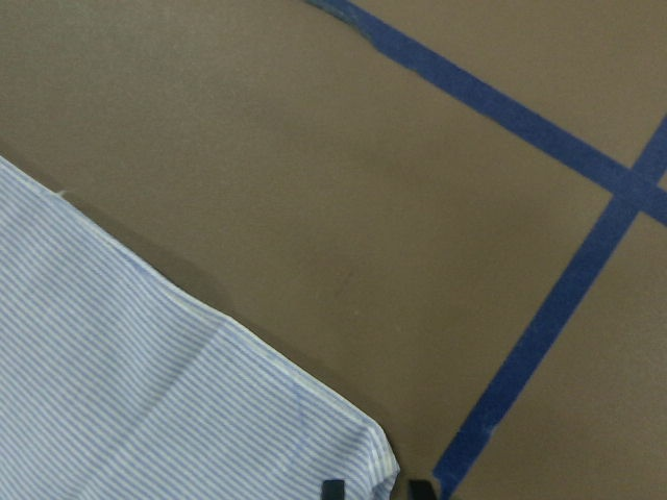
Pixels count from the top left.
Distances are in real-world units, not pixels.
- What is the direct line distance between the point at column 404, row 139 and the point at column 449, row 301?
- 6.0 centimetres
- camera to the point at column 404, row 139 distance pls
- 17.2 centimetres
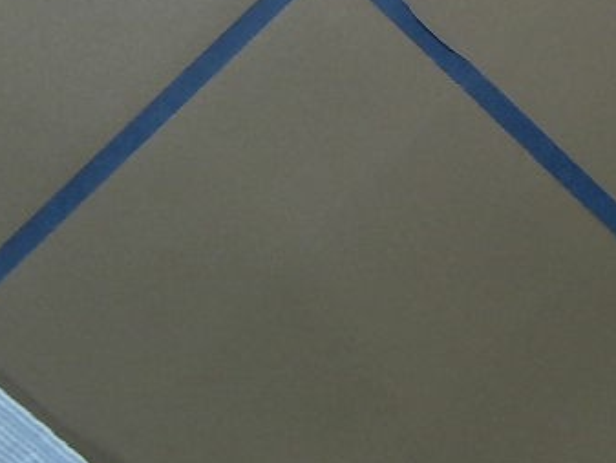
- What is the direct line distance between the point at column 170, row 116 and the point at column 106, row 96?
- 2.7 centimetres
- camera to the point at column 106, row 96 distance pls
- 33.9 centimetres
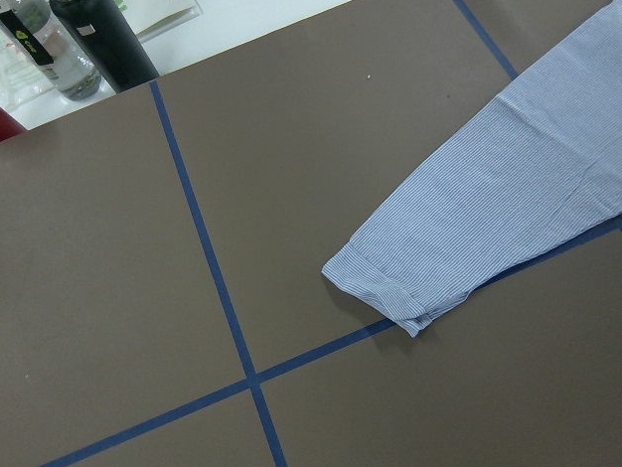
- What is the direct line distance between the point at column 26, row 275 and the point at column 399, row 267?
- 41.3 centimetres
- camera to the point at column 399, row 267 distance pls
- 47.0 centimetres
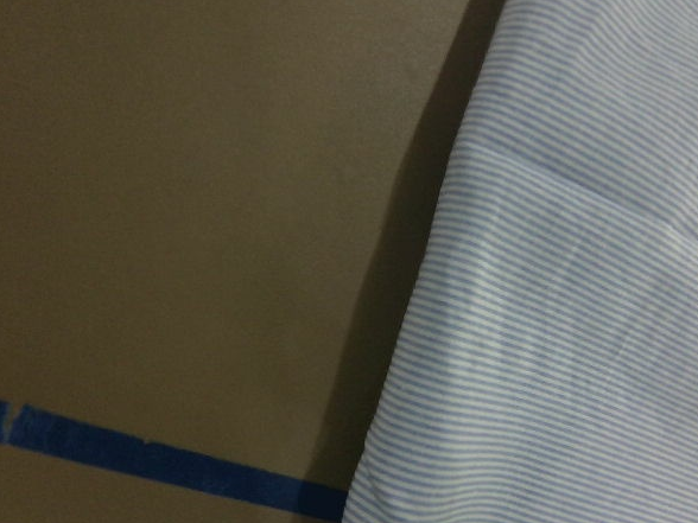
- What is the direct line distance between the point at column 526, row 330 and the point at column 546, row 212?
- 3.6 centimetres
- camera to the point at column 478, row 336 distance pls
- 15.7 centimetres
